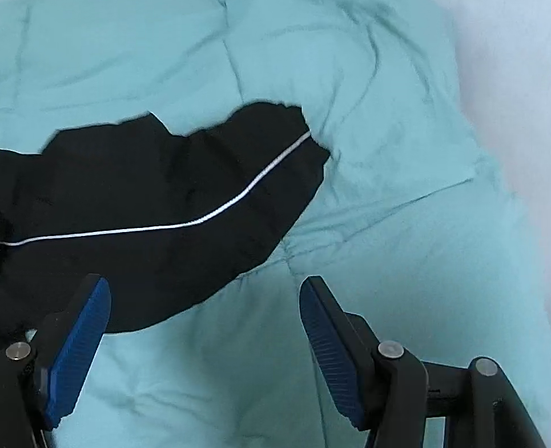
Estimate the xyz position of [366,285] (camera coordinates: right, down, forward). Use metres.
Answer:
(0.097, 0.065, 0.357)

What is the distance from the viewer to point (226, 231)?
374 millimetres

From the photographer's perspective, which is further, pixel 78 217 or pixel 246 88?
pixel 246 88

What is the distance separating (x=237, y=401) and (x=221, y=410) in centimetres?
1.8

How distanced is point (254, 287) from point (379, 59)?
338 millimetres

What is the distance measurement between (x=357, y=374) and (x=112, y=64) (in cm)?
55.9

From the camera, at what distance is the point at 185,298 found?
34.7cm

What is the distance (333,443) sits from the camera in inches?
12.63

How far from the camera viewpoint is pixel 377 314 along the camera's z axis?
346 millimetres

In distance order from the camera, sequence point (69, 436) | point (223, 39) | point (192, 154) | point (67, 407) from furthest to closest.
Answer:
point (223, 39) → point (192, 154) → point (69, 436) → point (67, 407)

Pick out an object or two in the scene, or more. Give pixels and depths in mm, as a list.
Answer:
- teal quilt [266,49]: 456 mm

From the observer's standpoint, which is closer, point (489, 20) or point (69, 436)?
point (69, 436)

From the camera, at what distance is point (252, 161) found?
0.39 metres

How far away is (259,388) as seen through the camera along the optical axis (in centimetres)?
33.4

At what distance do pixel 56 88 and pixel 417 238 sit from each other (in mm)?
554

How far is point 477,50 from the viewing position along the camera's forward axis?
530 millimetres

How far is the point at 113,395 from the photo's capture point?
297mm

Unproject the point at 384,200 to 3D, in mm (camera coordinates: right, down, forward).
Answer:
(120, -24, 373)
